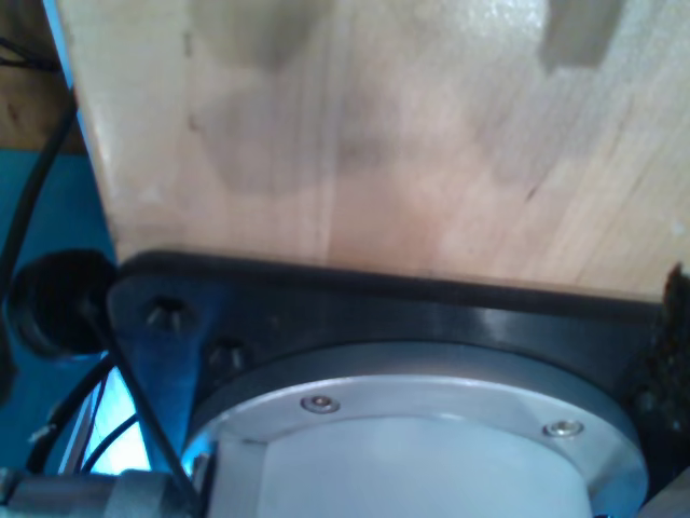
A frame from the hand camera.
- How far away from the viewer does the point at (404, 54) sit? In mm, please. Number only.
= 96
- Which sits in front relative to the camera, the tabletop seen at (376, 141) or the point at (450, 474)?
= tabletop seen at (376, 141)
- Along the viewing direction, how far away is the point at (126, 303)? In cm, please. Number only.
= 13.4
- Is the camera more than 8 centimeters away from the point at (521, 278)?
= Yes.
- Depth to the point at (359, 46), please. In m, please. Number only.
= 0.095
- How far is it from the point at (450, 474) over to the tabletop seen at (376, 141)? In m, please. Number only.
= 0.069
